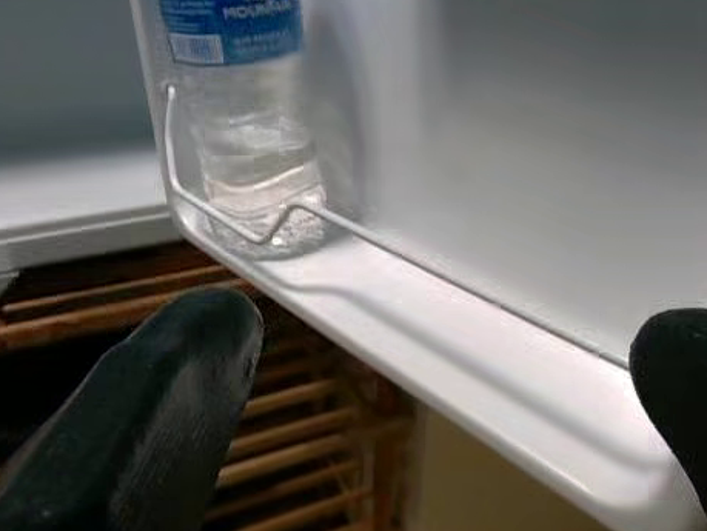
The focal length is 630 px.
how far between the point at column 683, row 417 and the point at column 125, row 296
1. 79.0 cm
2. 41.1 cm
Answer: 2. 41.1 cm
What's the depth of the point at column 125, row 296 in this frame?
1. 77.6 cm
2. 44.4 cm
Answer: 2. 44.4 cm
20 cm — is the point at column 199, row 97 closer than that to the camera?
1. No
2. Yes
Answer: 1. No
